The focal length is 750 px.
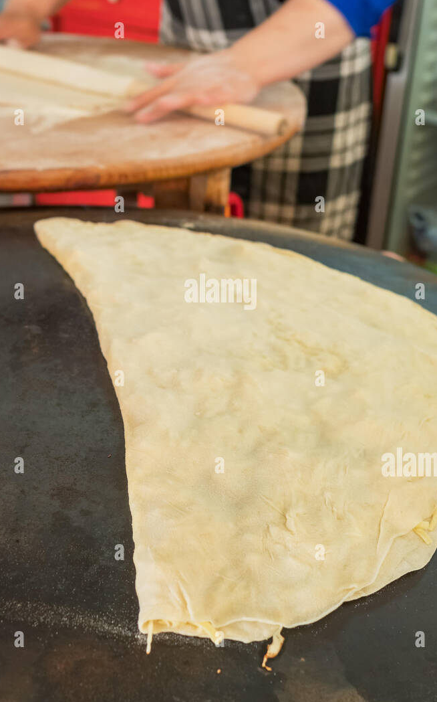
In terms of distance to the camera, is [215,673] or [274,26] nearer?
[215,673]

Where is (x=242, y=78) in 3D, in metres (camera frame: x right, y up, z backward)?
(0.04, 0.51, -1.38)

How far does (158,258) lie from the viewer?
1.15 metres

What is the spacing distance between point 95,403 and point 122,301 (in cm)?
22

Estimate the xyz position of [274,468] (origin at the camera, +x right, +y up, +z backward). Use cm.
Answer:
(6, -12, -77)

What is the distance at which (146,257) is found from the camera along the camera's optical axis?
1148 mm

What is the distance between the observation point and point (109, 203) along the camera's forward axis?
2.45m

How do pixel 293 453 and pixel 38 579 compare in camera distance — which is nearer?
pixel 38 579

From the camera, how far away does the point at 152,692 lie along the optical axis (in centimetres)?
56

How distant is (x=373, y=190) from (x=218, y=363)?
2231mm

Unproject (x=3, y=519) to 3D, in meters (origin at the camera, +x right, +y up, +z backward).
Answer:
(-0.20, -0.16, -0.70)

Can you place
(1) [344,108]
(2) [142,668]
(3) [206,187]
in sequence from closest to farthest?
(2) [142,668], (3) [206,187], (1) [344,108]

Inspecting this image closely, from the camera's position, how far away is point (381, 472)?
2.57ft

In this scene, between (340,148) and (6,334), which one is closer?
(6,334)

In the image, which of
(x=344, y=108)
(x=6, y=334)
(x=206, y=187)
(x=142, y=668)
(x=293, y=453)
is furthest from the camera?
(x=344, y=108)

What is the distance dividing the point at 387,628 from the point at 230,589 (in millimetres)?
134

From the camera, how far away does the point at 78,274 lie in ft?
3.58

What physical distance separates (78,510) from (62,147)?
73 centimetres

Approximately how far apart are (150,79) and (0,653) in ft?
4.03

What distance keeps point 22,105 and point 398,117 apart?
1729 mm

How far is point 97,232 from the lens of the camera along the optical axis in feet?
3.93

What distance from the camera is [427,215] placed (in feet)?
9.75

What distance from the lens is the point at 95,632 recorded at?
61 cm
